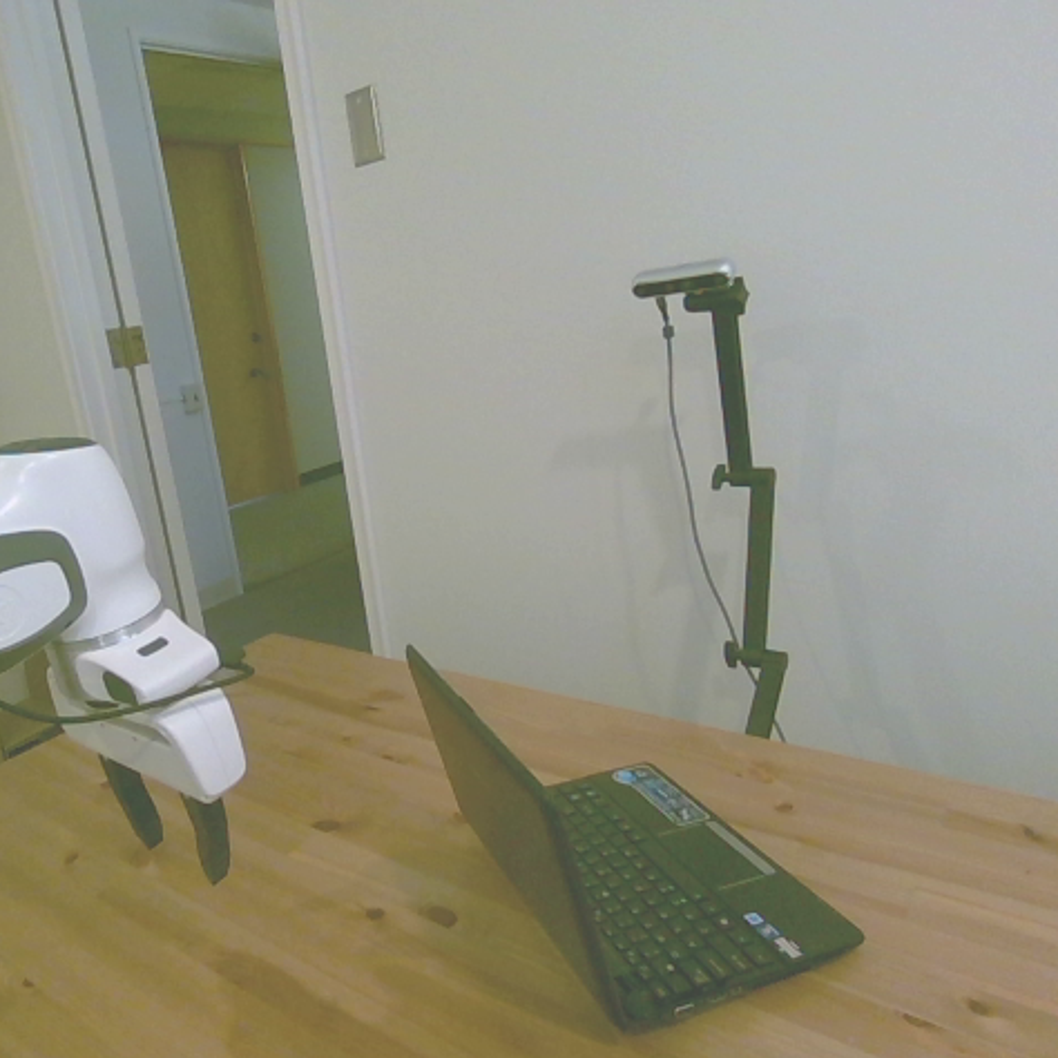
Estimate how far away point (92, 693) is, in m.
0.604
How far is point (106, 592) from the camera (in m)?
0.592
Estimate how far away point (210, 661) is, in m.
0.605
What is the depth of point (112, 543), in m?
0.589
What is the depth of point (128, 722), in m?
0.642
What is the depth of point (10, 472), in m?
0.555
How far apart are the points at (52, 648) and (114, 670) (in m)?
0.055
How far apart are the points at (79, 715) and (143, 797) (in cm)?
9.0
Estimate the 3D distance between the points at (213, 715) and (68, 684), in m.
0.107
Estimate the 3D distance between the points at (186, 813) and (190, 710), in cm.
10.7
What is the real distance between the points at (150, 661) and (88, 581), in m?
0.068
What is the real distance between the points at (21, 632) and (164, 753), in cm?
14.2
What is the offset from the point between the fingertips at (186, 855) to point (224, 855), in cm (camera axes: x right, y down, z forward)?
3.8, -1.2, -3.4
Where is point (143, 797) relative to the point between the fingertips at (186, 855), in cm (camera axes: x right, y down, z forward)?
-3.8, -4.3, 1.3
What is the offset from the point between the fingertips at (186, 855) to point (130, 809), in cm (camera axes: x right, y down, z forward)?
-4.7, -3.6, 0.6
